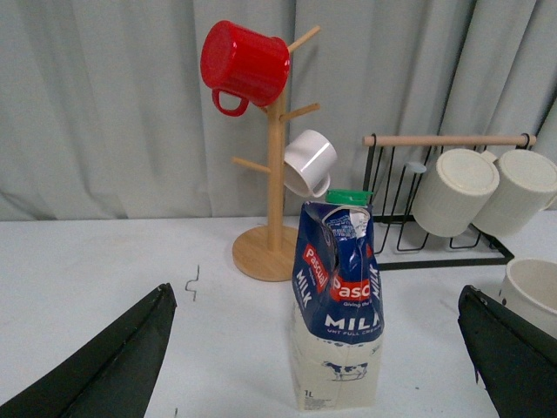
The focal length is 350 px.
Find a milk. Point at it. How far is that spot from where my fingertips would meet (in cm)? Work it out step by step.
Where the fingertips would meet: at (309, 288), depth: about 10.2 cm
Milk: at (338, 305), depth: about 23.5 cm
Ahead = object depth - fingertip depth = 23.5 - 10.2 = 13.3 cm
Right of the fingertips: about 3.2 cm
Down from the fingertips: about 4.0 cm
Total distance = sqrt(ahead^2 + right^2 + down^2) = sqrt(13.3^2 + 3.2^2 + 4.0^2) = 14.3 cm
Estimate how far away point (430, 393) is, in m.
0.336
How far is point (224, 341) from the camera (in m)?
0.388
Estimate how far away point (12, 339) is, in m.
0.388
